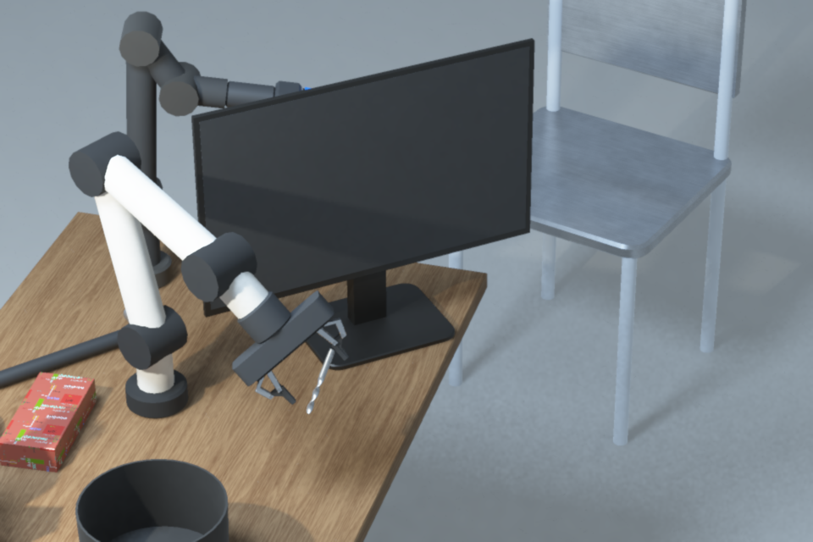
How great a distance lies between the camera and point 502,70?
3.52 meters

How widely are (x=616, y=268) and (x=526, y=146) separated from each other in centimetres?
161.1

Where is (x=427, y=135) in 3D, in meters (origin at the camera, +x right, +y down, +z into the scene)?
(0.031, -0.202, 3.518)

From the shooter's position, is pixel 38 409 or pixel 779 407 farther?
pixel 779 407

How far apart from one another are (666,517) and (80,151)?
1.62 m

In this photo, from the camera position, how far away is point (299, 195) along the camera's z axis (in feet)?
11.38

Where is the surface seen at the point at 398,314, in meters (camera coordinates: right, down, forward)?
(-0.012, 0.068, 3.674)

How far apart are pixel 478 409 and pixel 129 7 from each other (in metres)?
2.04

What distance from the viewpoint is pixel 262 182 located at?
11.249ft

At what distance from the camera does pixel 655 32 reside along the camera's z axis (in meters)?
4.62

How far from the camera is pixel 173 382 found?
3.47m

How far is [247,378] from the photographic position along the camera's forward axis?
3.18 metres

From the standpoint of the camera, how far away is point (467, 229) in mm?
3641

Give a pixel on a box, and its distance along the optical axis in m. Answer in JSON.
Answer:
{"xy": [47, 422], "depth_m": 3.386}

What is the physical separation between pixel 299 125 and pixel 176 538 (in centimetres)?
62.3

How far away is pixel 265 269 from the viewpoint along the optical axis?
350.8cm

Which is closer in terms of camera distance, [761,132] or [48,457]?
[48,457]

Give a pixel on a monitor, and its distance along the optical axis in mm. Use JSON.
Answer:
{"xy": [373, 186], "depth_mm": 3521}

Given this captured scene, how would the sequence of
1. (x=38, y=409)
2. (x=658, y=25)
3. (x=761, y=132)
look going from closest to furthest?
(x=38, y=409) < (x=658, y=25) < (x=761, y=132)
